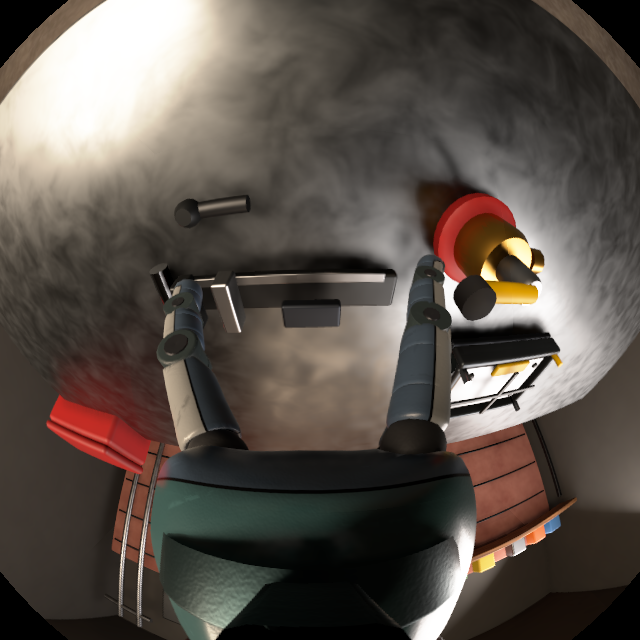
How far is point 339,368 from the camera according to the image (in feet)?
1.130

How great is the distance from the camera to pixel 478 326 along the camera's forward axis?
295mm

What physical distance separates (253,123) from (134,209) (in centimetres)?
14.4

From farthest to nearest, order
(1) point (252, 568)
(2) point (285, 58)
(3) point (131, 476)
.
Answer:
1. (3) point (131, 476)
2. (2) point (285, 58)
3. (1) point (252, 568)

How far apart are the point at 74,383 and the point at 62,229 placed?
0.533 m

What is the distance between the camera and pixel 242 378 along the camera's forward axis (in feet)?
1.181

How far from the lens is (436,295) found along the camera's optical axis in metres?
0.083

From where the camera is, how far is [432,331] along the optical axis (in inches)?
2.66

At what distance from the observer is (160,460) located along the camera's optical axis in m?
1.965

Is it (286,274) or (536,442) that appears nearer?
(286,274)

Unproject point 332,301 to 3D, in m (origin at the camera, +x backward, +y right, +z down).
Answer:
(-0.224, 0.011, -0.017)

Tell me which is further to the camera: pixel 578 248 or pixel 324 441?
pixel 324 441

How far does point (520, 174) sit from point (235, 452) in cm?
30.0

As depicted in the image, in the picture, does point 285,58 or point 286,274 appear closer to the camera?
point 285,58

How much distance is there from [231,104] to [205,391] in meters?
0.202

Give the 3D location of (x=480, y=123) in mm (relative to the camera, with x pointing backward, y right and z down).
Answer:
(-131, 140, -171)

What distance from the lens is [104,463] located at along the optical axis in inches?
64.67

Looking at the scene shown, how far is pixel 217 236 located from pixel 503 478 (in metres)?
3.138

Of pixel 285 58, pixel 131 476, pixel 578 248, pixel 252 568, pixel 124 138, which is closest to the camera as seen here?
pixel 252 568

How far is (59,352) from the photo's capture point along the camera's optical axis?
1.096 ft

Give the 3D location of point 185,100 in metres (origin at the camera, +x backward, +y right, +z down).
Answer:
(-0.119, -0.108, -0.177)

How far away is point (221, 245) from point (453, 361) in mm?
214

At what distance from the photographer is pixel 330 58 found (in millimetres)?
107
